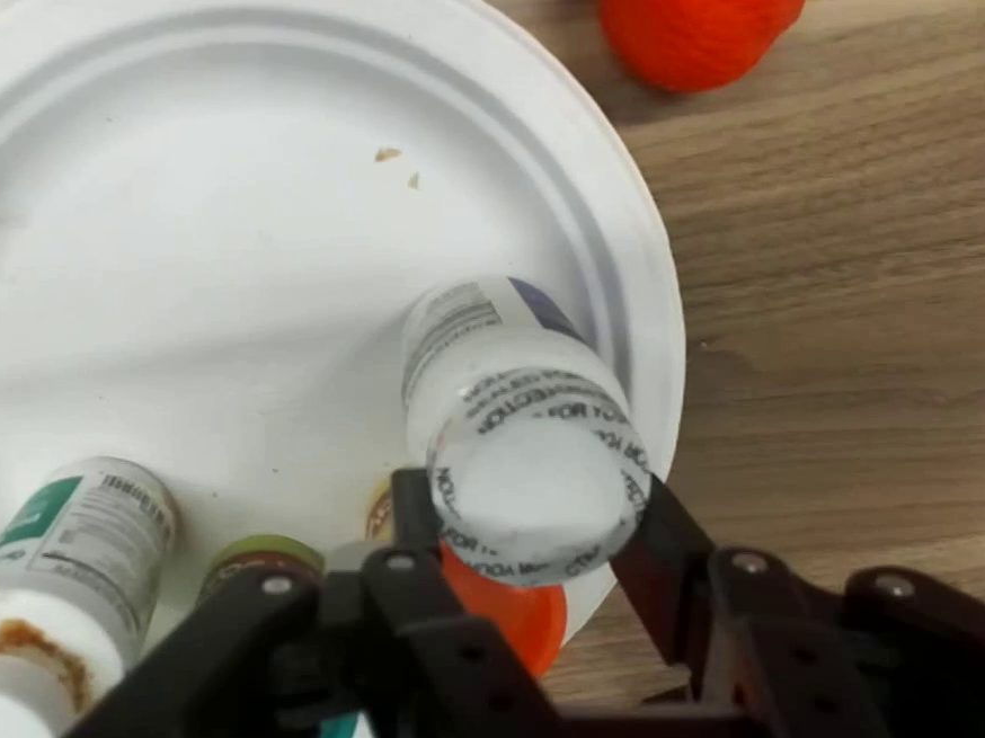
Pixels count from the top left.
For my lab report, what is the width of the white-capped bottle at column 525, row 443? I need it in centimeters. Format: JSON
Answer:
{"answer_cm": 3.9}
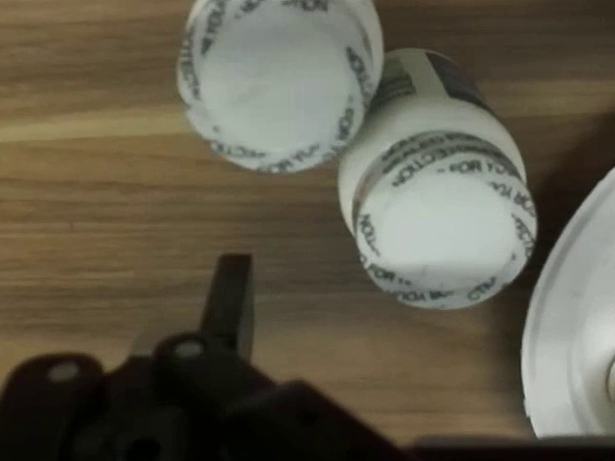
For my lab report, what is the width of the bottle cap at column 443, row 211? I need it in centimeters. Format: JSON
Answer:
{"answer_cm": 3.8}
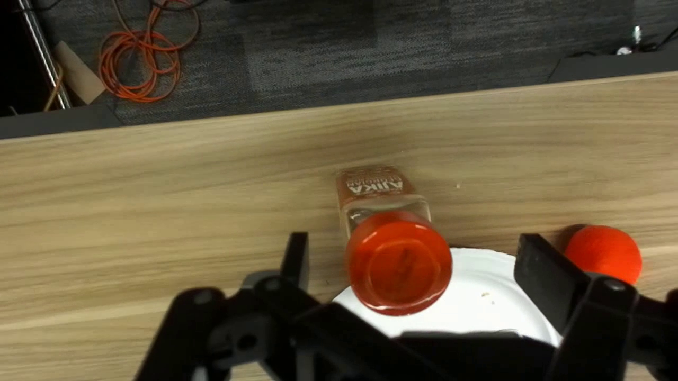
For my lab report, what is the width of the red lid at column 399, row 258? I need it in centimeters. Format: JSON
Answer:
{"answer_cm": 4.1}
